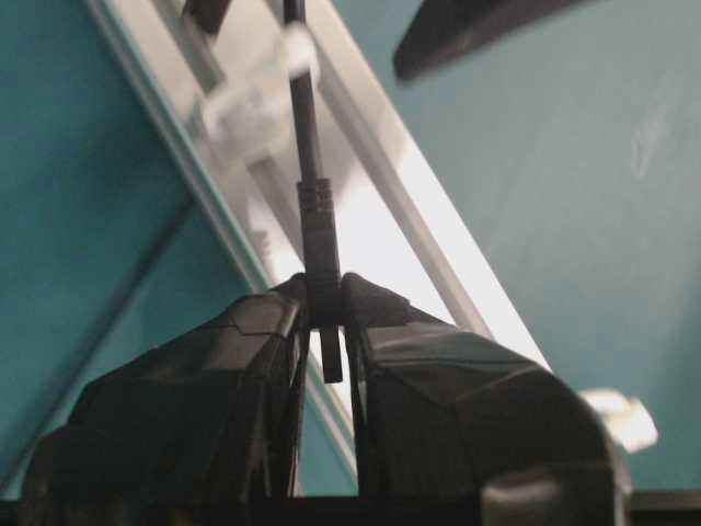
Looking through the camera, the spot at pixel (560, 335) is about 221 mm away.
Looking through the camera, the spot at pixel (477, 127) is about 231 mm away.
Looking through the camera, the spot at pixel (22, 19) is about 203 mm away.
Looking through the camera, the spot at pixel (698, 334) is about 234 mm away.
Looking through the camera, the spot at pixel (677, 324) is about 233 mm away.
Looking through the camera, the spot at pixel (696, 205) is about 246 mm away.
